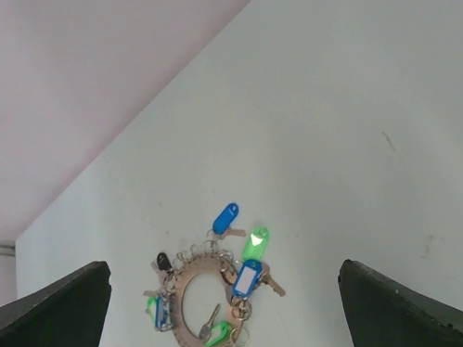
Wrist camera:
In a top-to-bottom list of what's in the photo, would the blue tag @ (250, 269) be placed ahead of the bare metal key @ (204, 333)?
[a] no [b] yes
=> b
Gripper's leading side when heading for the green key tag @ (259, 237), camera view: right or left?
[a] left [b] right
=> b
